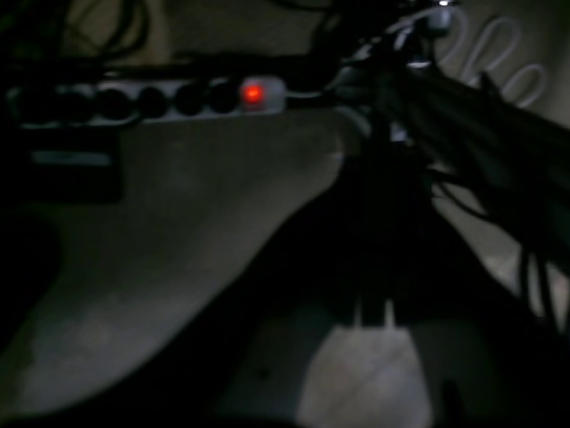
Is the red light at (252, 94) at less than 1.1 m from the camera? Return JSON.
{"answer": true}
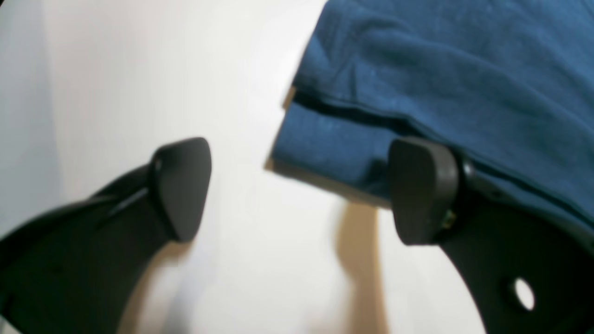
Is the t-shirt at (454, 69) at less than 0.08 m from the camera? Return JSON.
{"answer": false}
